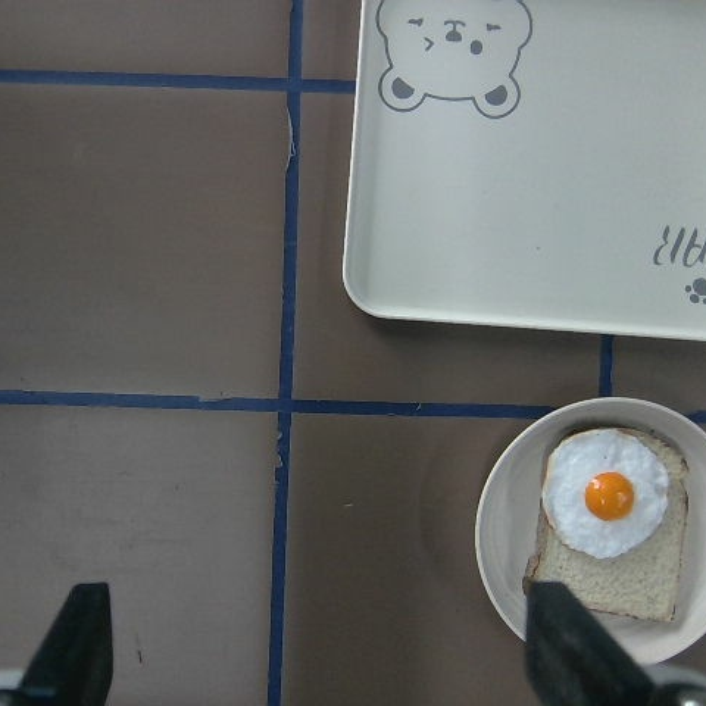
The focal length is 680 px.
1. Determine if the end effector, advanced 0.44 metres along its pointing direction, would still be short of the plate seen at [506, 522].
No.
2. Identify whether the egg-topped slice is left or right of the gripper in the image.
right
3. What's the depth of the egg-topped slice in this frame? Use m.
0.481
4. Tell me the along-axis distance from the gripper's tips to the bread. Use m.
0.321
